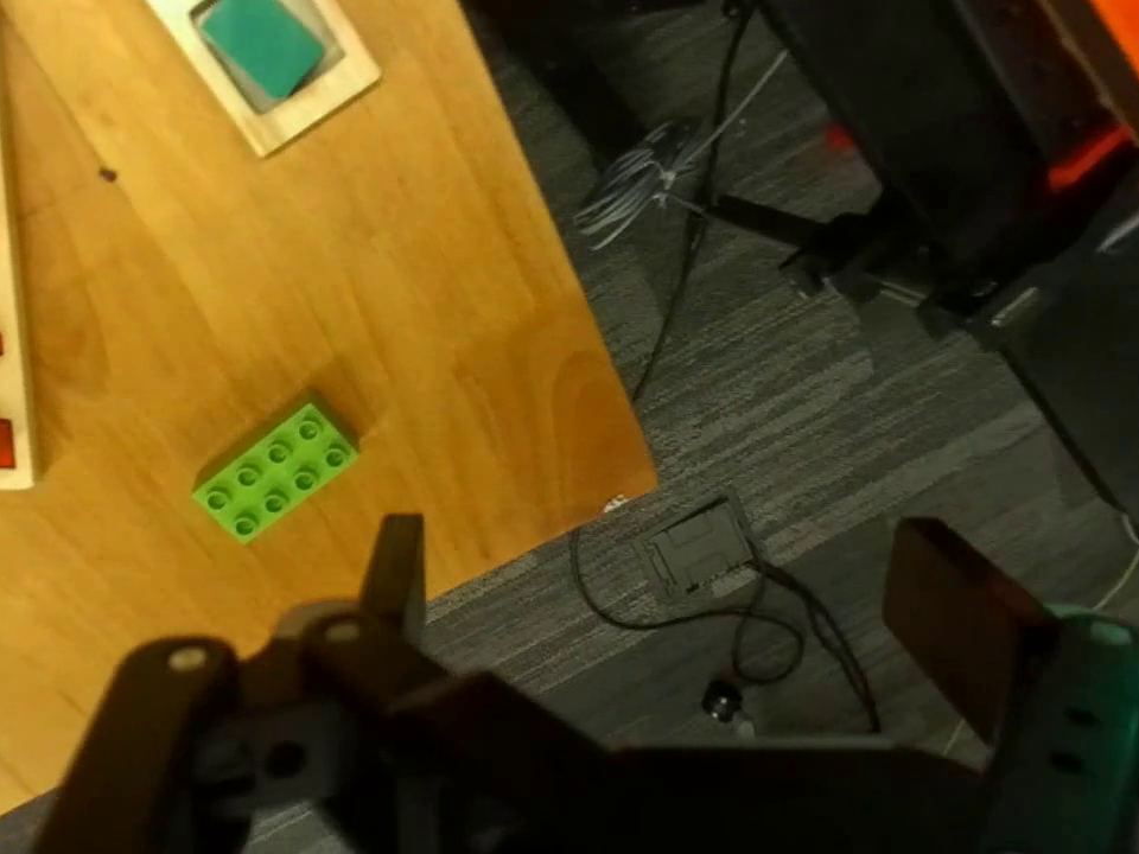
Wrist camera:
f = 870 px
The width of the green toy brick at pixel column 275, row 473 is 3.3 cm.
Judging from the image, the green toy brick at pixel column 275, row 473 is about 6.5 cm long.
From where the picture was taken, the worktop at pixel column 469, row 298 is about 36.2 cm away.
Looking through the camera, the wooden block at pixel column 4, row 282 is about 31.6 cm away.
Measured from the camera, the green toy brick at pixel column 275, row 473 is 35.5 cm away.
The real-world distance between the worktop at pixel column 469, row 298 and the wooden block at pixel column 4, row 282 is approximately 17.4 cm.
